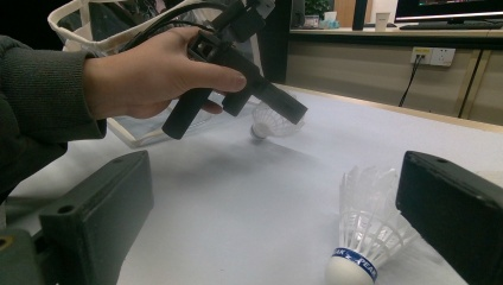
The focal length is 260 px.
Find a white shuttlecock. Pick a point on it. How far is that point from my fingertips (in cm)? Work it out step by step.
Where the fingertips would meet: pixel (271, 157), depth: about 11.2 cm
White shuttlecock: pixel (271, 125), depth: about 31.5 cm
Forward = object depth - fingertip depth = 31.5 - 11.2 = 20.3 cm
Right of the fingertips: about 1.5 cm
Down from the fingertips: about -2.7 cm
Total distance = sqrt(forward^2 + right^2 + down^2) = sqrt(20.3^2 + 1.5^2 + (-2.7)^2) = 20.5 cm
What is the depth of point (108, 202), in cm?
6.3
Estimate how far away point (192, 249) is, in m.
0.19
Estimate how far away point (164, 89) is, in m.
0.22
